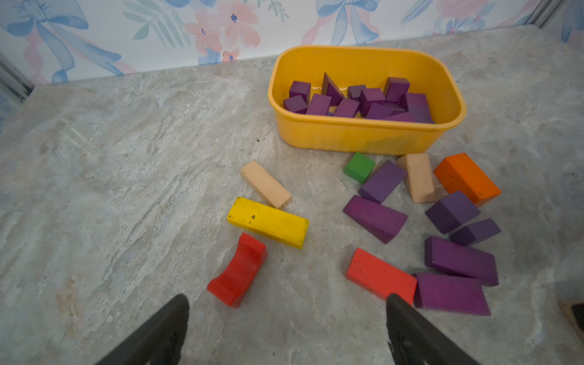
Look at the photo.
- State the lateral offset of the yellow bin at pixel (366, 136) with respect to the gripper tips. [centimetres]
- right: 9.8 centimetres
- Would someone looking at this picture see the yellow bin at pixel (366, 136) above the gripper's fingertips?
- yes
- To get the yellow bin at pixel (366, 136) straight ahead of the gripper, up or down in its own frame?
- up
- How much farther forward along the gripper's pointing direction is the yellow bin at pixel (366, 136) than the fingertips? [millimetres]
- about 192 millimetres
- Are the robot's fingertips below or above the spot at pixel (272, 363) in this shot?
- above
